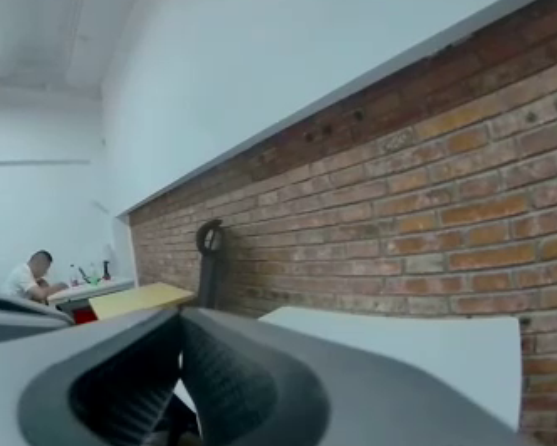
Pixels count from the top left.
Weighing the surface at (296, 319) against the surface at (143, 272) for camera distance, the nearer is the surface at (296, 319).
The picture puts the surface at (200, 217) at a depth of 1403 millimeters.
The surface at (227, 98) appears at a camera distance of 926 millimeters.
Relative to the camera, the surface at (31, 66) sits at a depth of 1500 millimeters.
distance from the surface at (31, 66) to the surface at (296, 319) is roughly 3310 millimeters
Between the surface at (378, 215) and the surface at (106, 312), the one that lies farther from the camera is the surface at (106, 312).
